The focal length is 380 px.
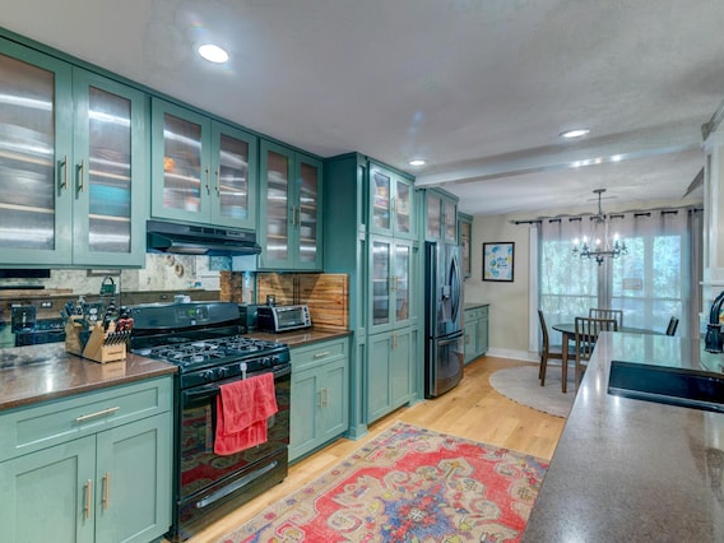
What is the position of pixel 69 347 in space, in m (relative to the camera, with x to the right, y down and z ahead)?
(-1.56, 0.40, 2.04)

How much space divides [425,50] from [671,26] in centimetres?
96

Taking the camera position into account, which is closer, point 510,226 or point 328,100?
point 328,100

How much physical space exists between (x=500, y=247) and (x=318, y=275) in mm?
3772

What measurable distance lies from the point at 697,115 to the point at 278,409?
3160 mm

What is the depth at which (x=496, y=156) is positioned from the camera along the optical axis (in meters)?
3.18

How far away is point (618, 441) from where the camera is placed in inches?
41.0

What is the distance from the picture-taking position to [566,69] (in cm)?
182

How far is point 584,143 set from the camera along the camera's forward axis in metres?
2.84

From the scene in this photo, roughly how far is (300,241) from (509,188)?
2.53m

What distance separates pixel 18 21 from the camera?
61.2 inches

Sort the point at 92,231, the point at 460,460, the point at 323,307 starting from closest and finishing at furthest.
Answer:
the point at 92,231, the point at 460,460, the point at 323,307

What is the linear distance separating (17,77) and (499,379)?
5.04 m

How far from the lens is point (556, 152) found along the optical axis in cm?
298

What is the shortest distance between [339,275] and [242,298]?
81 centimetres

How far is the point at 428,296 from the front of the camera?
4065 mm

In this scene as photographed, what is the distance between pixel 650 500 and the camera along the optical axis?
760 mm

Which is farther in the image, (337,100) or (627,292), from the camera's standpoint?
(627,292)

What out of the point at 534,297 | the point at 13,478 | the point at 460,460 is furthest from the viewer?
the point at 534,297

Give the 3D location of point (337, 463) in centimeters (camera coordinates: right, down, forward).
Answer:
(-18, 136, 269)

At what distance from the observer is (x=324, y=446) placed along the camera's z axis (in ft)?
9.58

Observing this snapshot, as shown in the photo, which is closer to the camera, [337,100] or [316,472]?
[337,100]

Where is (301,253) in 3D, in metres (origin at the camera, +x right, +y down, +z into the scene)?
(-0.49, -0.15, 3.11)
